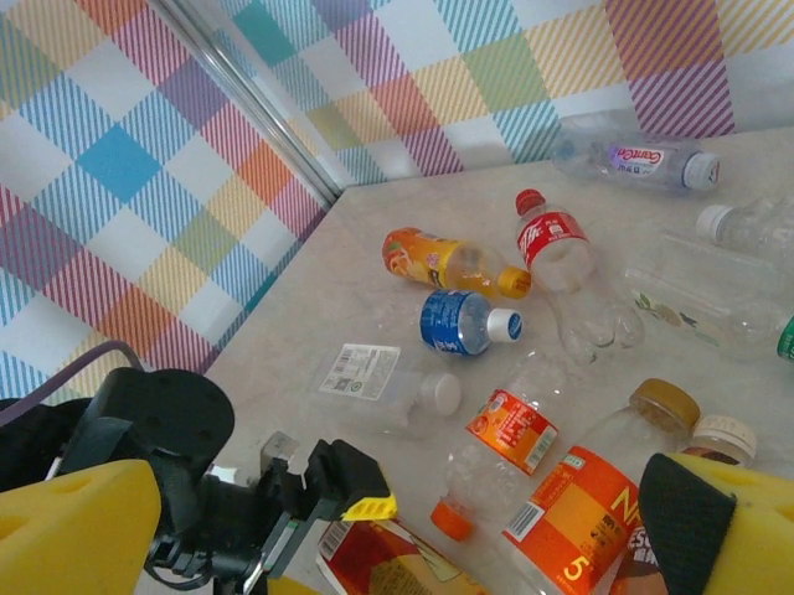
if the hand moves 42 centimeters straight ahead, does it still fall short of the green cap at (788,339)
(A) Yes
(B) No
B
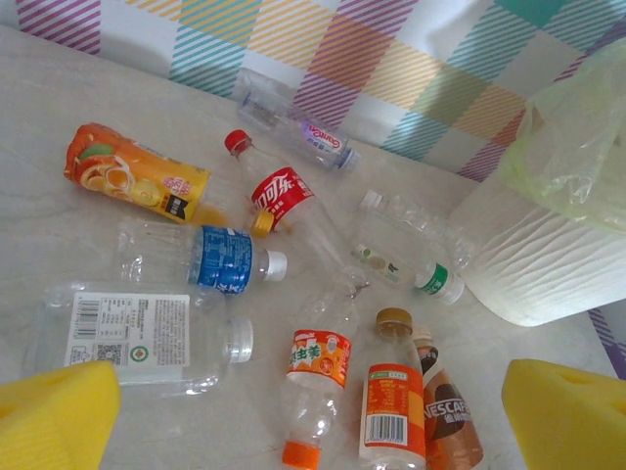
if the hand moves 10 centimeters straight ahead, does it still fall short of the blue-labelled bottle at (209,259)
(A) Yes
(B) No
A
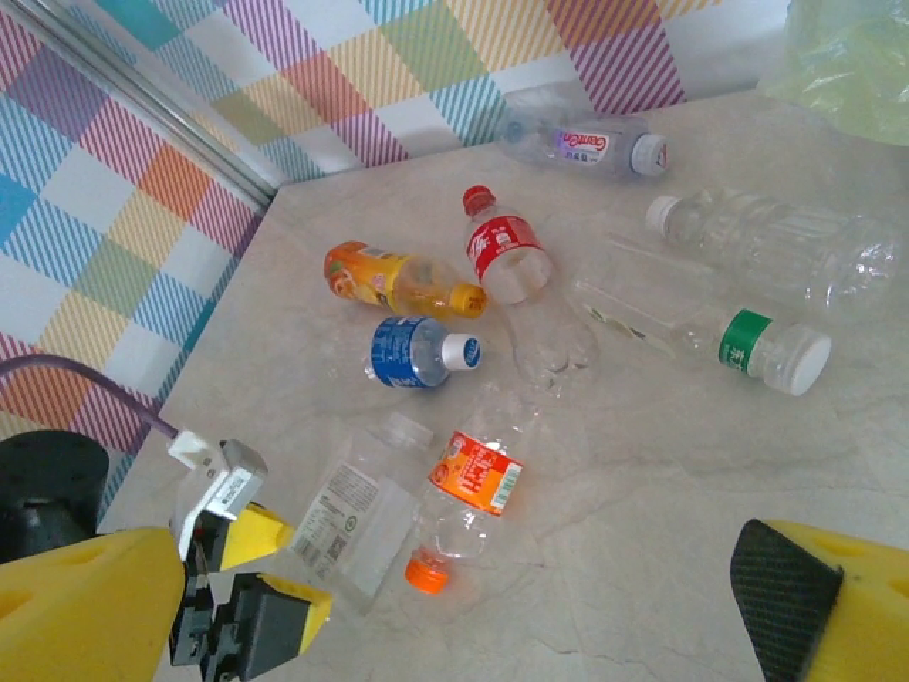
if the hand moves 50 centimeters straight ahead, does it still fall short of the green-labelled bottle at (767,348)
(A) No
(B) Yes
A
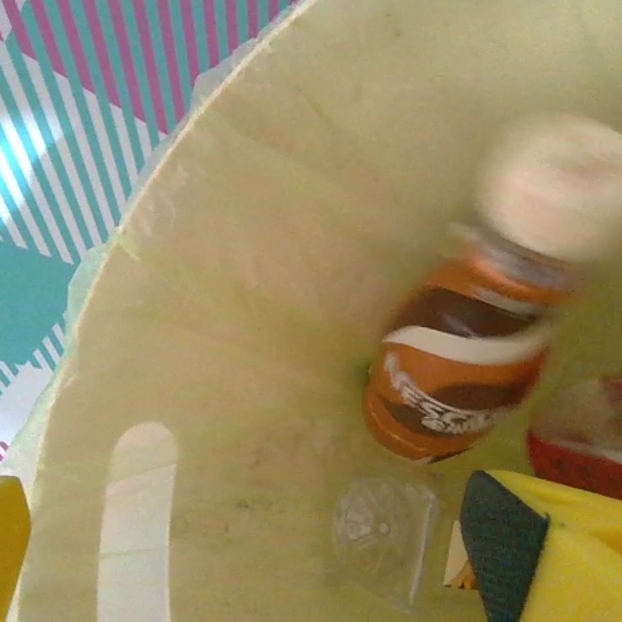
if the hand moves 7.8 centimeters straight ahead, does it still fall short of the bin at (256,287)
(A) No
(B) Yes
B
